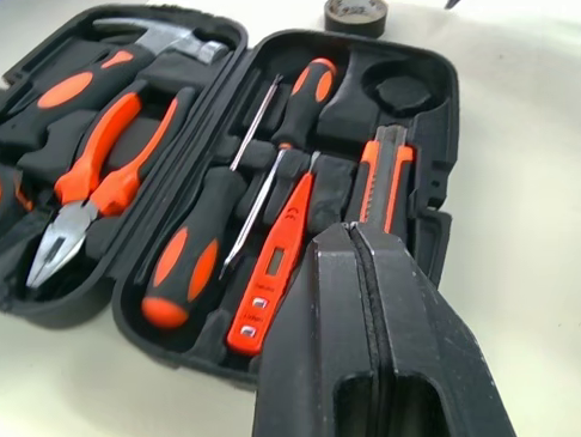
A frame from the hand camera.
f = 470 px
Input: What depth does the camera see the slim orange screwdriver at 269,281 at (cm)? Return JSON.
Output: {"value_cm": 23.1}
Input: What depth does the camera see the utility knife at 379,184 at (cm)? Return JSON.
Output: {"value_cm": 26.6}
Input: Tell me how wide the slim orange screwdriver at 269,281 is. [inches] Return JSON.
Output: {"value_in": 0.7}
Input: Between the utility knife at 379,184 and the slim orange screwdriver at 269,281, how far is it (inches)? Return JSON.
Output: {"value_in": 3.3}
